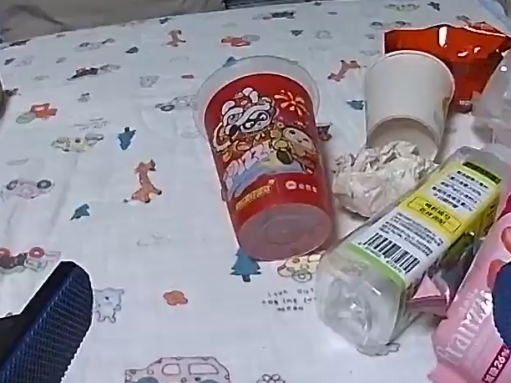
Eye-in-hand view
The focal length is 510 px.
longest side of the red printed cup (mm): 135
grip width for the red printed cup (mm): 64
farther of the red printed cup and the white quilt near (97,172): white quilt
